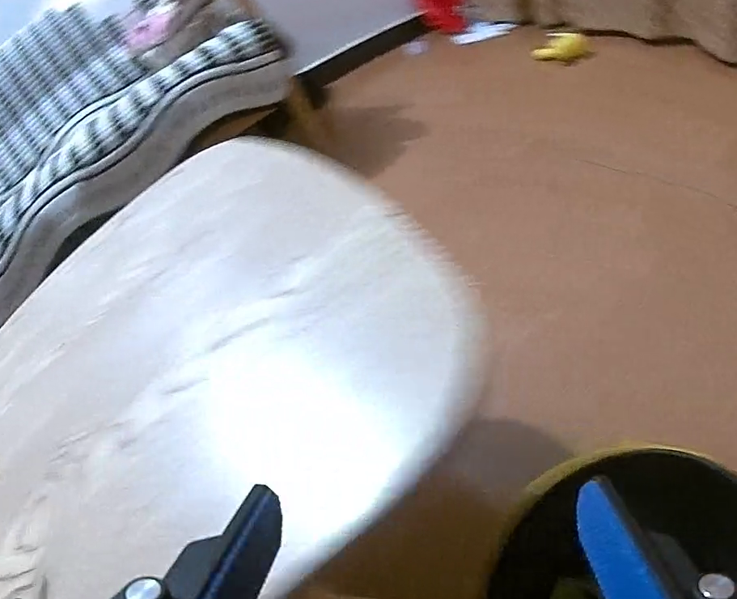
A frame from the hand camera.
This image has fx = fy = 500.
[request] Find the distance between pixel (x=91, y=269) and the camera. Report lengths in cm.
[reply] 46.8 cm from the camera.
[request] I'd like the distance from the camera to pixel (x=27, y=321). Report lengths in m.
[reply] Around 0.473 m.
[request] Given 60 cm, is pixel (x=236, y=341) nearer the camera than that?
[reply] yep
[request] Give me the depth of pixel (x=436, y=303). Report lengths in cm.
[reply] 23.2 cm or so.
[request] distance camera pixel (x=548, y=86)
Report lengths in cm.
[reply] Somewhere near 131.6 cm.
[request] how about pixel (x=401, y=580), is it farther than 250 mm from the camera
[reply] yep
